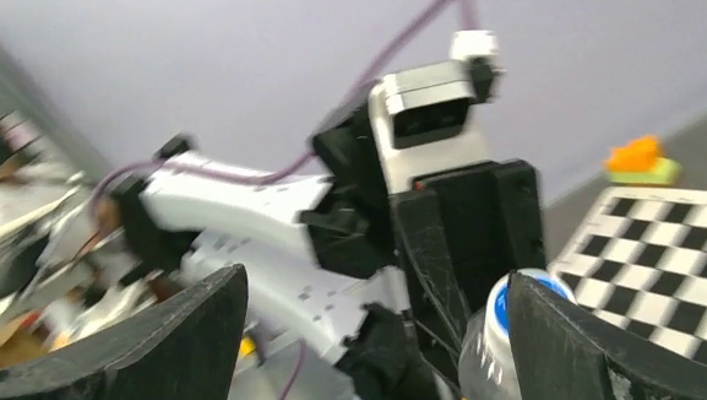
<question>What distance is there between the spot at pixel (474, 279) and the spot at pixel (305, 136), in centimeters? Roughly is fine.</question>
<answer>54 cm</answer>
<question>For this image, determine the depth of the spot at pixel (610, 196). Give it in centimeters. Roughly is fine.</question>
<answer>69 cm</answer>
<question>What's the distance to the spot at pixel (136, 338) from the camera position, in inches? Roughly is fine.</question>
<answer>4 in</answer>
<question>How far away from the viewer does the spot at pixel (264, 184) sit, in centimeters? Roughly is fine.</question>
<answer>46 cm</answer>
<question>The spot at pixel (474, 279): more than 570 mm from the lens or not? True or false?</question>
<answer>False</answer>
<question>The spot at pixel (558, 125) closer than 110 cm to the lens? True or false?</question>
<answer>True</answer>
